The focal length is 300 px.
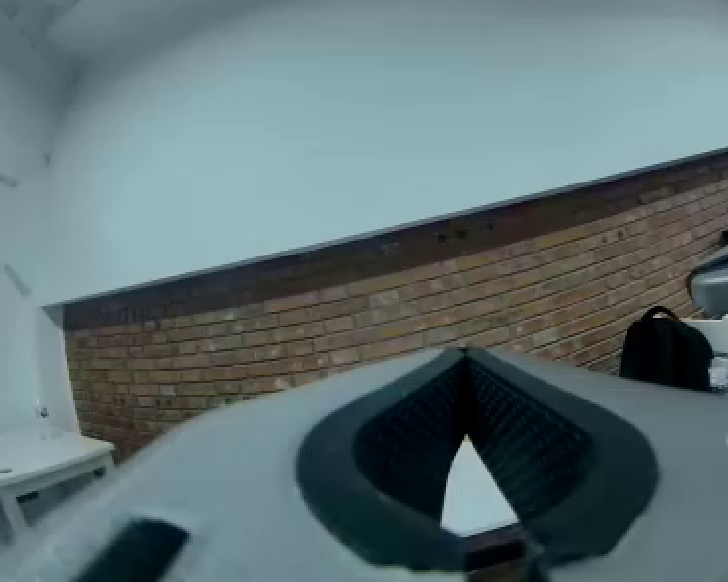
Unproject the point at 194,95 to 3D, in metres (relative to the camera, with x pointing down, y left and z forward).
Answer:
(-0.857, 0.882, 1.223)

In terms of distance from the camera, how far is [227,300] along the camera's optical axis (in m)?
1.297

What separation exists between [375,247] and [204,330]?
0.830 metres

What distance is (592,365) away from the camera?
928 mm

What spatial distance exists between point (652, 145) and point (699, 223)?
47.6 cm

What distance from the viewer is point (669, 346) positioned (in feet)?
1.937

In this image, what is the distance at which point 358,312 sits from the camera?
1154mm

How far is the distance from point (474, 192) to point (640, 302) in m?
0.820

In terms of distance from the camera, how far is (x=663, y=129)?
68.6 centimetres

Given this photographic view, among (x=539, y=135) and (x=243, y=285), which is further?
(x=243, y=285)

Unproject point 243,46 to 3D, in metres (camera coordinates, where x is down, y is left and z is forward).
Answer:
(-1.124, 0.681, 1.170)

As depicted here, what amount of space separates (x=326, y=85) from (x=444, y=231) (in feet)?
2.535

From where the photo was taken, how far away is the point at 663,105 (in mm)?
673

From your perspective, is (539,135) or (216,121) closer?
(539,135)

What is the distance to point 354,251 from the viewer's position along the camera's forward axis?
3.808 feet

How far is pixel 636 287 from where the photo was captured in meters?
0.874

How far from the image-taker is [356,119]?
101.5 centimetres

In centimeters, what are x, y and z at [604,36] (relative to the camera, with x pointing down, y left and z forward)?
(-113.8, -105.8, 72.4)

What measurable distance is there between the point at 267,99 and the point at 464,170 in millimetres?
891

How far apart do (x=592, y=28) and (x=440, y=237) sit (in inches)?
50.21

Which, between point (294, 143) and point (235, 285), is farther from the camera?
point (235, 285)
